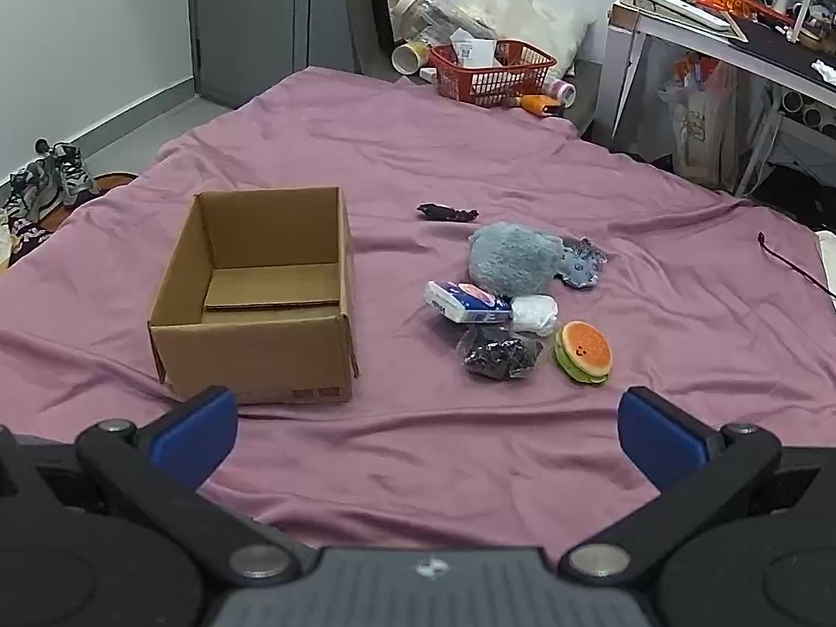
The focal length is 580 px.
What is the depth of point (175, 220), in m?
0.638
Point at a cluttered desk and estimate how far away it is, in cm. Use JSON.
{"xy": [827, 44], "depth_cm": 85.0}
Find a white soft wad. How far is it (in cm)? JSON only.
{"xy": [535, 313], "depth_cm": 53.0}
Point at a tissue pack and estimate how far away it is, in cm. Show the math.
Location: (466, 302)
Endpoints: (425, 301), (510, 307)
Size in the image = sqrt((510 - 425)^2 + (307 - 301)^2) = 85 px
Physical size: about 8.0 cm
Depth = focal length * physical size / size in the image = 580 * 8.0 / 85 = 54.6 cm
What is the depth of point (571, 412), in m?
0.471
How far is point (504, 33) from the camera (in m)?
1.109
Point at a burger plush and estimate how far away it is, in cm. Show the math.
Location: (583, 352)
Endpoints: (559, 329), (608, 378)
Size in the image = sqrt((608 - 559)^2 + (378 - 329)^2) = 69 px
Physical size: about 6.3 cm
Depth = focal length * physical size / size in the image = 580 * 6.3 / 69 = 53.0 cm
